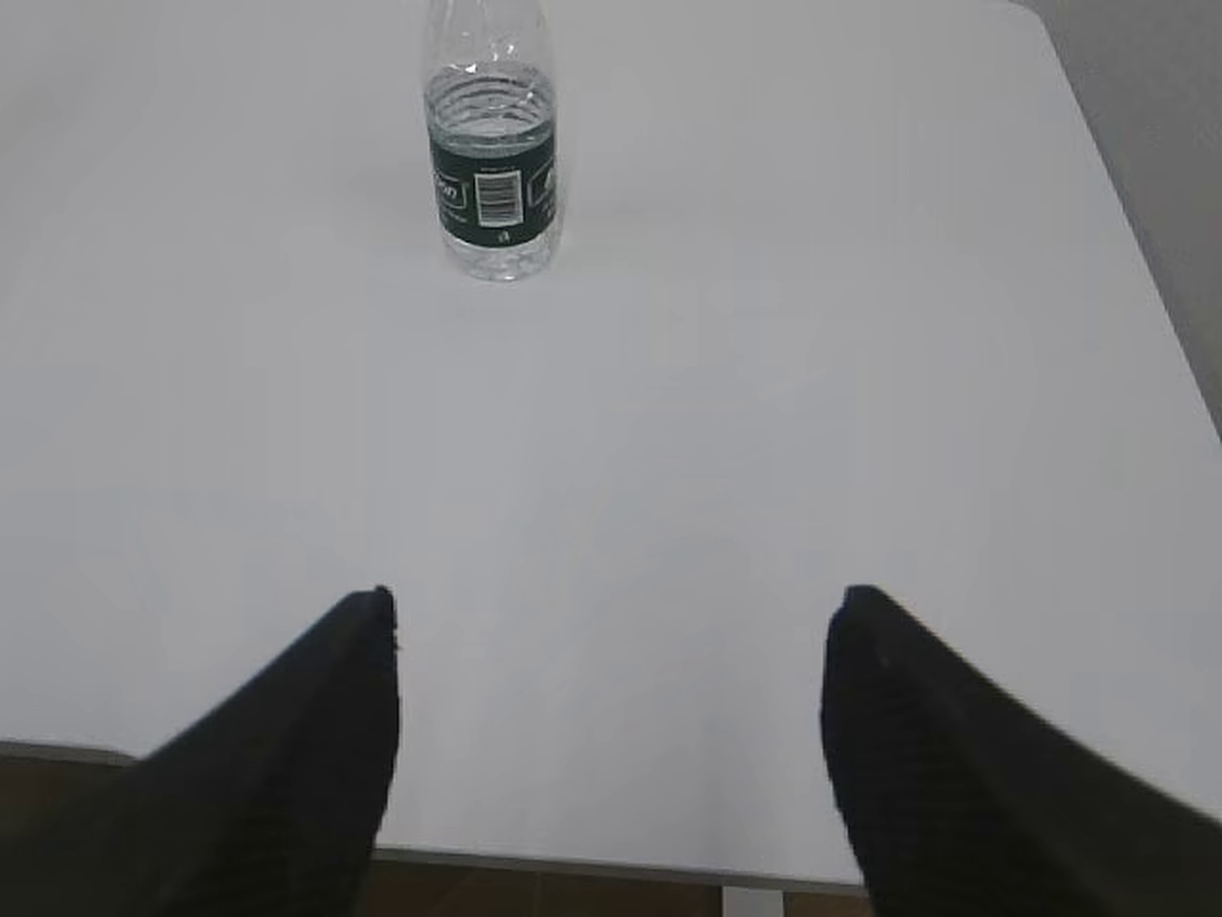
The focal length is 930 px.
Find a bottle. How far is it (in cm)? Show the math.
Position in the image: (489, 94)
Edges: (430, 141), (554, 137)
Span in pixels = √((554 - 430)² + (141 - 137)²) = 124 px
Real span ≈ 5.6 cm
Depth = focal length · real span / span in pixels = 930 · 5.6 / 124 = 42.0 cm
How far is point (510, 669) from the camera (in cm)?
35.0
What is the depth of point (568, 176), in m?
0.535
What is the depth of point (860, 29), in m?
0.649
